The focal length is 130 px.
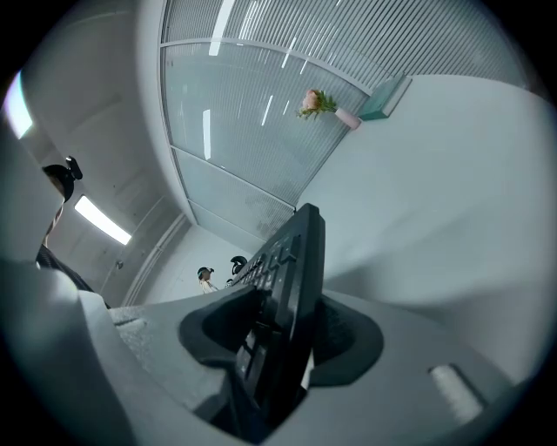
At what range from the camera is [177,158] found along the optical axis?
1.451m

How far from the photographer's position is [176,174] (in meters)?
1.735

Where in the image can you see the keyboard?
(291,297)

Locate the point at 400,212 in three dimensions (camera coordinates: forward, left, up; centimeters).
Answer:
(16.1, -19.0, 1.6)

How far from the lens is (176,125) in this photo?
39.64 inches

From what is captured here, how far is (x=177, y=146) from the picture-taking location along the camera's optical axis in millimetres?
1264

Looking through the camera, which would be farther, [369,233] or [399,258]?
[369,233]

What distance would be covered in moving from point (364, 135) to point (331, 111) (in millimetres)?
367

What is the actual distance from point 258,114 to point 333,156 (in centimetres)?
59.6

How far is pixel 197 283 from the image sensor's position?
9.227 ft

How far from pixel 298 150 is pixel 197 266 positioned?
136.93 inches

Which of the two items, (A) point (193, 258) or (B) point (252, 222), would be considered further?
(A) point (193, 258)

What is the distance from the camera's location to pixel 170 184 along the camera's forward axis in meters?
2.097

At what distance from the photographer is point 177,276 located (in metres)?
2.748

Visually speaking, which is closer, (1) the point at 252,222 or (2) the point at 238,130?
(2) the point at 238,130

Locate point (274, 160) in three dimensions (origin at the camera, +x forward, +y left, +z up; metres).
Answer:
(1.041, 0.032, 0.519)

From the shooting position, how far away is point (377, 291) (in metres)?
0.141

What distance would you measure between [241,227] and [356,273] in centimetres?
229.3
